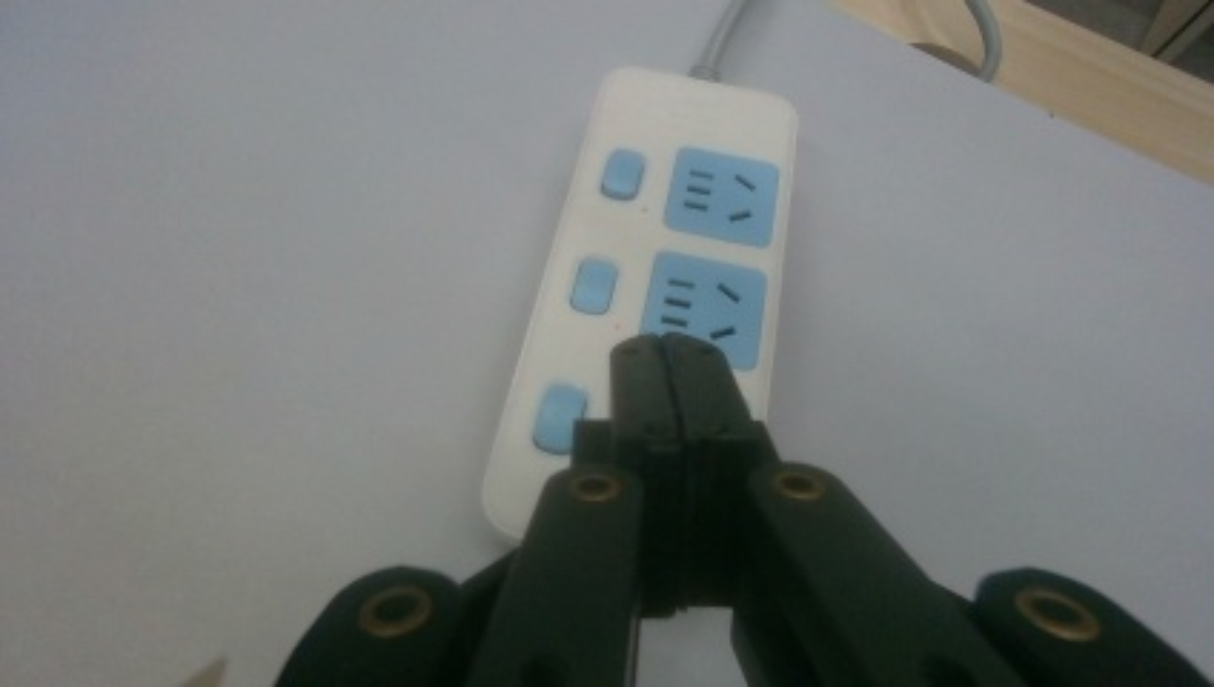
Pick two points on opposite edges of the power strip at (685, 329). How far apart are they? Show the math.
True size ≈ 7.1 cm
Opposite edges: (540, 288), (772, 354)
Size in pixels = √((772 − 540)² + (354 − 288)²) = 241 px
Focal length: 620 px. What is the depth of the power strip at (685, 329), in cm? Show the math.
Distance = focal length × true size ÷ size in pixels = 620 × 7.1 ÷ 241 = 18.3 cm
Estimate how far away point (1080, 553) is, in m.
0.191
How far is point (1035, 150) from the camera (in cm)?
26.0
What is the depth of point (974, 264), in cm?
23.4
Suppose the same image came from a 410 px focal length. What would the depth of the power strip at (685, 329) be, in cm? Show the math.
Distance = focal length × true size ÷ size in pixels = 410 × 7.1 ÷ 241 = 12.1 cm
